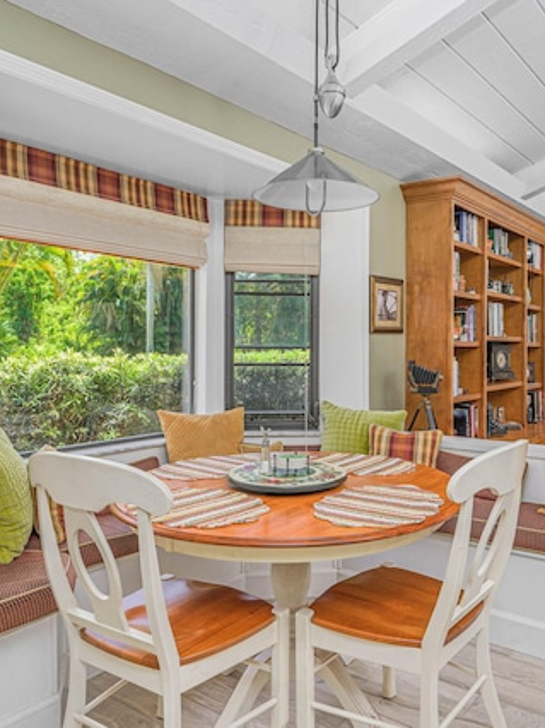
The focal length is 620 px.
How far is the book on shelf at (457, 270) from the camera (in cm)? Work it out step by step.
Opposite edges: (457, 251), (458, 290)
Actual size ≈ 25.5 cm
Apparent size = sqrt((458 - 457)^2 + (290 - 251)^2) = 39 px
Distance = focal length * actual size / apparent size = 620 * 25.5 / 39 = 405.4 cm
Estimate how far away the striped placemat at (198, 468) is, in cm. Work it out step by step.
Opposite edges: (151, 470), (255, 462)
Actual size ≈ 38.5 cm
Apparent size = sqrt((255 - 151)^2 + (470 - 462)^2) = 104 px
Distance = focal length * actual size / apparent size = 620 * 38.5 / 104 = 229.5 cm
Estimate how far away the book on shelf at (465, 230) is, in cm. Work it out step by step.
Opposite edges: (466, 211), (466, 244)
Actual size ≈ 21.3 cm
Apparent size = 244 - 211 = 33 px
Distance = focal length * actual size / apparent size = 620 * 21.3 / 33 = 400.2 cm
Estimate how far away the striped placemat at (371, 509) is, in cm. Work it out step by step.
Opposite edges: (314, 504), (444, 504)
Actual size ≈ 37.3 cm
Apparent size = 444 - 314 = 130 px
Distance = focal length * actual size / apparent size = 620 * 37.3 / 130 = 177.9 cm
